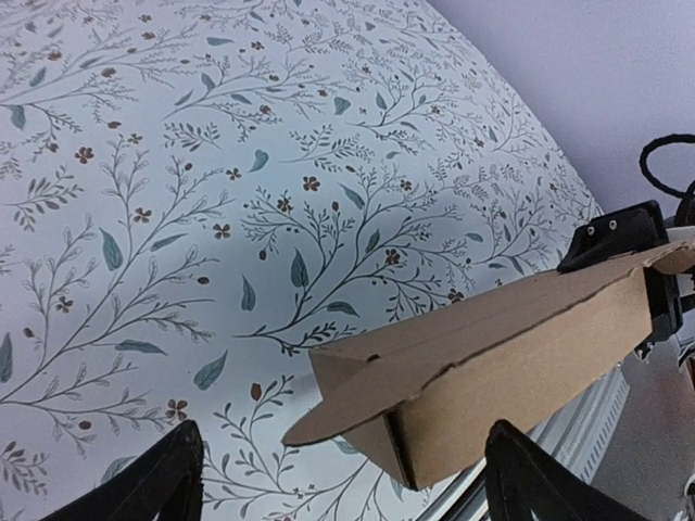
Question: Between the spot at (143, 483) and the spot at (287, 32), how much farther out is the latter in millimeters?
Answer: 350

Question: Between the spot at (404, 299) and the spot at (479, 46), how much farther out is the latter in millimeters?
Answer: 382

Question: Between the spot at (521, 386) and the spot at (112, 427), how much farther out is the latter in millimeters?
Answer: 58

